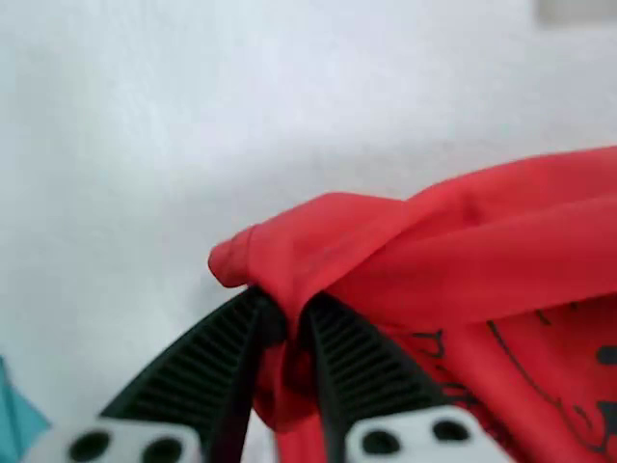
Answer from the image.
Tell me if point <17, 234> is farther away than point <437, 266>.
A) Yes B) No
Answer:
A
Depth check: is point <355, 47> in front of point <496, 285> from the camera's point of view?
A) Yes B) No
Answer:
B
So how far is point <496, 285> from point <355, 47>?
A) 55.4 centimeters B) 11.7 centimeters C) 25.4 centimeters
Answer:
B
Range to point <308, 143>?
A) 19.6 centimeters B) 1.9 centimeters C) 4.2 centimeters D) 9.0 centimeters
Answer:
A
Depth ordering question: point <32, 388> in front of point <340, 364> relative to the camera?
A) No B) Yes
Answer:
A
